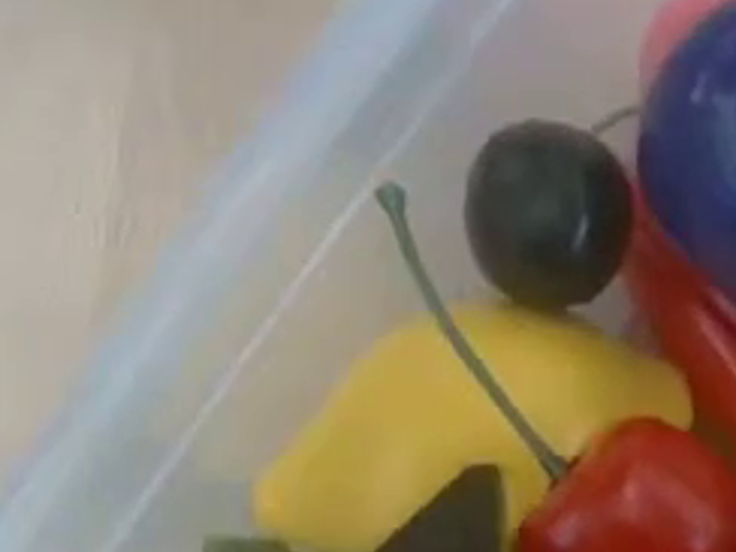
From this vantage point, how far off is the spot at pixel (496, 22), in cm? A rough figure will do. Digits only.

18

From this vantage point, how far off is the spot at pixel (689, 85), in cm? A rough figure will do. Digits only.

12

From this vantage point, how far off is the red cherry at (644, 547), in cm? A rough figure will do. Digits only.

9

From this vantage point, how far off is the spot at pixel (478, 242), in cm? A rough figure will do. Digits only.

14

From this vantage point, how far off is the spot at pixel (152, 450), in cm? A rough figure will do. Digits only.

19

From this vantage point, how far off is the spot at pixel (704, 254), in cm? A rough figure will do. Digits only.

12

